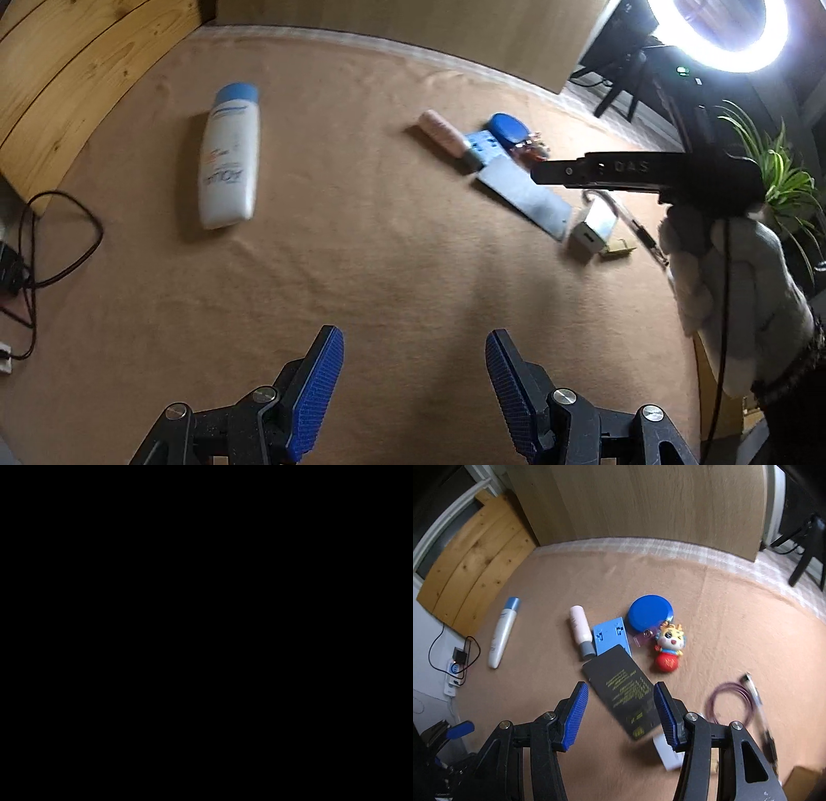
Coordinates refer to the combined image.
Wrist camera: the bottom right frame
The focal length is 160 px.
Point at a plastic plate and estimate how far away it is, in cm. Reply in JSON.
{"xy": [610, 635], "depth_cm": 17.8}
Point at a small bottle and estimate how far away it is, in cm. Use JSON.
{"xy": [580, 630], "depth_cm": 18.1}
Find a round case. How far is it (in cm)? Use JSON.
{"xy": [650, 616], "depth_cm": 16.4}
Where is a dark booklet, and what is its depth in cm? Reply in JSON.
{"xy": [625, 692], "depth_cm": 15.4}
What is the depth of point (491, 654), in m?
0.224
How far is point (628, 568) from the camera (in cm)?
22.3
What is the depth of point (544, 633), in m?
0.224
